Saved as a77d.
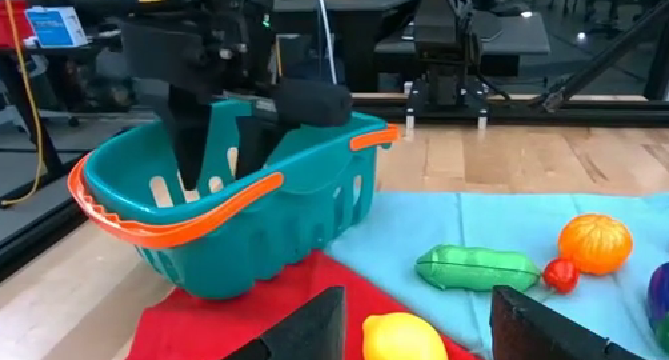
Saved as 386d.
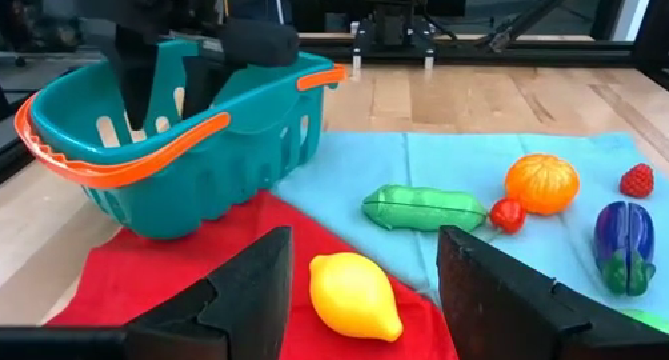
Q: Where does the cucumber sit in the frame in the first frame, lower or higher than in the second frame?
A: lower
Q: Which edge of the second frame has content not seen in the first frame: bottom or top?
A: bottom
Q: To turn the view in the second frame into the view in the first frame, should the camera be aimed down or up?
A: up
